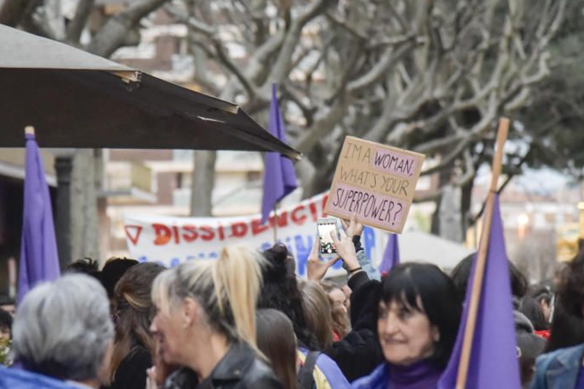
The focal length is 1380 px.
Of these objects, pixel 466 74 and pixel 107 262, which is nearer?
pixel 107 262

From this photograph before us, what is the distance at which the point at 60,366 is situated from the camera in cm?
382

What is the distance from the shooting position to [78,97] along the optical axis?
7538 mm

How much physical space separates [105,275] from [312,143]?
13007mm

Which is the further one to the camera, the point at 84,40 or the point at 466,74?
the point at 84,40

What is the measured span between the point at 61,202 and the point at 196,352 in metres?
11.2

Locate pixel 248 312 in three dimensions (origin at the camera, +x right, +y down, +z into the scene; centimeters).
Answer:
(-13, 36, 421)

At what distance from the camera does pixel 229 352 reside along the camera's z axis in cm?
418

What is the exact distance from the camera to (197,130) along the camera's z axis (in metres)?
7.97

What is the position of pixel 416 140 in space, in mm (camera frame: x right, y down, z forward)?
(3003, -1315, 33369)

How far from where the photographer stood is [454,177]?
34.5m

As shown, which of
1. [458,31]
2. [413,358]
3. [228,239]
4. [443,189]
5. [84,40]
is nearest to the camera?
[413,358]

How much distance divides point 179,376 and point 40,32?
10.2 meters

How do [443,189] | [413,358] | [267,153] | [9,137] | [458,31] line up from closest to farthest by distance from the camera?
[413,358], [9,137], [267,153], [458,31], [443,189]

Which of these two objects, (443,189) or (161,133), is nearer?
(161,133)

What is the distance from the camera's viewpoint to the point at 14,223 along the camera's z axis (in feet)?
104

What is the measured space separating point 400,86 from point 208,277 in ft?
84.3

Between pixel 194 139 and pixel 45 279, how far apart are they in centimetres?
293

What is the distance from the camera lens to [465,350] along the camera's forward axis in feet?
13.5

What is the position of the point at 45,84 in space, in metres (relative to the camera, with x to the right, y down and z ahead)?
(-1.32, -0.59, 7.40)

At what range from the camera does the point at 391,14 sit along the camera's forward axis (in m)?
24.9

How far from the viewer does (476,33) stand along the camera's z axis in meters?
31.3

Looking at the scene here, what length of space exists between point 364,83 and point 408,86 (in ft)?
20.0
